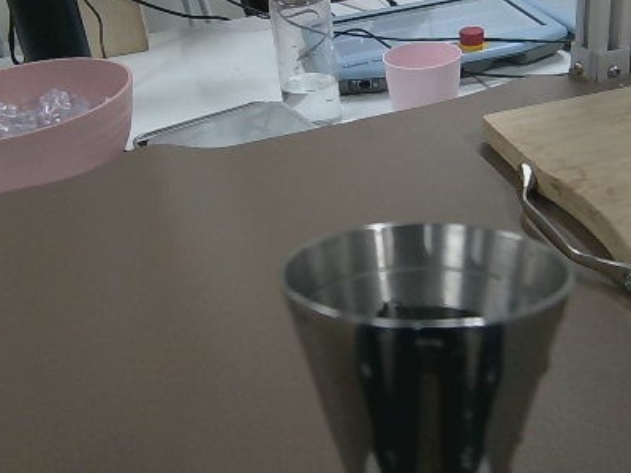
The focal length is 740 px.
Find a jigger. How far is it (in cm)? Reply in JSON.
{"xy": [418, 348], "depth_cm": 12.8}
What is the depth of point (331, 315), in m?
0.132
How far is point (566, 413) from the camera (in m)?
0.274
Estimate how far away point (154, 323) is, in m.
0.343
